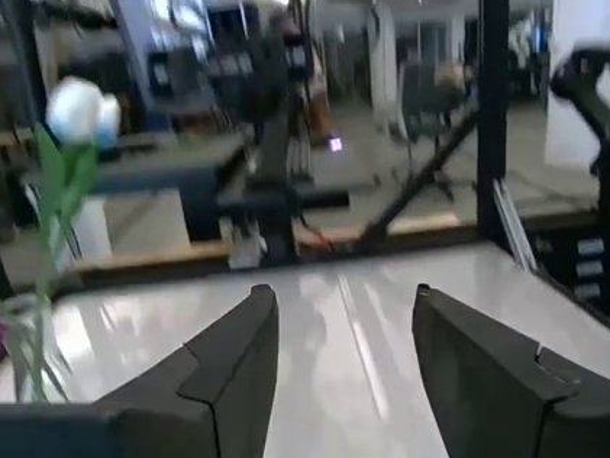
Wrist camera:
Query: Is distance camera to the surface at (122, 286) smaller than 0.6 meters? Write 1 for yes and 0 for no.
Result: 0
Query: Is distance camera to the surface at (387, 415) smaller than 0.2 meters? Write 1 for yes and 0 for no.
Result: 0
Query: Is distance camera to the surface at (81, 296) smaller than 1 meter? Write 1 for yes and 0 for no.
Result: 1
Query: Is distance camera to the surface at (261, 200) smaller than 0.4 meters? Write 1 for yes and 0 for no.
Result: 0
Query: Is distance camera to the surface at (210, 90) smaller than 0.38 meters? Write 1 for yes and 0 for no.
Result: 0
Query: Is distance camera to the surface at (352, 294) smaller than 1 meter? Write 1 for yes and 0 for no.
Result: 1
